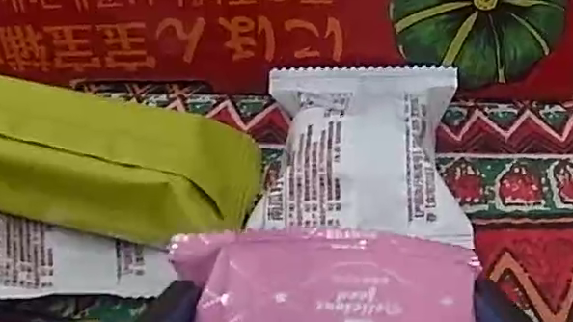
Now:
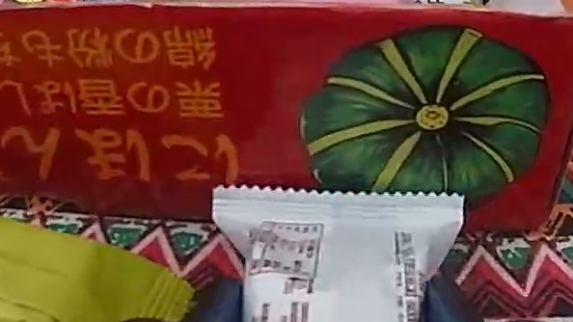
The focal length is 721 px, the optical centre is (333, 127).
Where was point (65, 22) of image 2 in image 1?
out of view
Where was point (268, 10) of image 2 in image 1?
out of view
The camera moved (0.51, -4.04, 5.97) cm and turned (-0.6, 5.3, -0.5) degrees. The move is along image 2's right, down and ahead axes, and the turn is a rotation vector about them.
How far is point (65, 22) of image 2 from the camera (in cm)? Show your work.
In image 1: out of view, so can't triangulate
Depth by eye ≈ 15.3 cm
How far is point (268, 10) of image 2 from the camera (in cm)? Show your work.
In image 1: out of view, so can't triangulate
Depth by eye ≈ 15.1 cm
